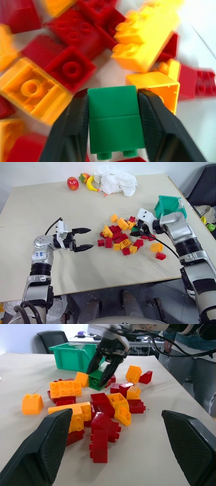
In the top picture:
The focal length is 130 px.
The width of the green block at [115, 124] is 1.9 cm.
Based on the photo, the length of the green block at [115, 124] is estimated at 3.2 cm.
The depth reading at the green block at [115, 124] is 8.1 cm.
